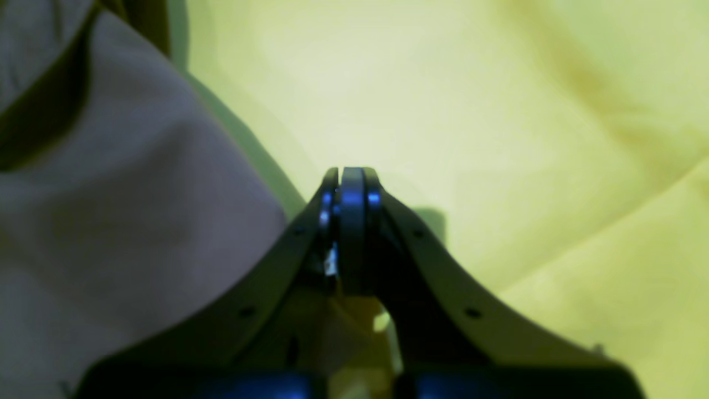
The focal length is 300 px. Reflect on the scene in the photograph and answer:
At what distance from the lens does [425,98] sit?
129 millimetres

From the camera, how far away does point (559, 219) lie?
4.86 inches

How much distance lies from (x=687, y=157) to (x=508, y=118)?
2.81 inches

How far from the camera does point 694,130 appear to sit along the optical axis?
119mm

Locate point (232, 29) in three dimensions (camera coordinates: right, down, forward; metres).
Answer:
(-0.055, -0.077, 0.136)

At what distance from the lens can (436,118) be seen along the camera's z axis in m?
0.128

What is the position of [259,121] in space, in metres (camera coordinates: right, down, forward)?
(-0.043, -0.035, 0.135)

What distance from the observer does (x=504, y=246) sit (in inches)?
4.93

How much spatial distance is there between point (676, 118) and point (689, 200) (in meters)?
0.033

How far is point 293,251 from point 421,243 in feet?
0.107

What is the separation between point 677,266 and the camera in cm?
11.9

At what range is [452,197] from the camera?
0.127 m

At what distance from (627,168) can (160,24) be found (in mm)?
211

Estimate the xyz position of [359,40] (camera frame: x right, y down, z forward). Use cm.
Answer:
(0.2, -6.9, 13.1)

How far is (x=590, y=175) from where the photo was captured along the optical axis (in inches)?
4.82

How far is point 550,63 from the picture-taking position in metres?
0.124

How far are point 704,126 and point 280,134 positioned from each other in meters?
0.173

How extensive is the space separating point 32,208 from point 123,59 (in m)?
0.066
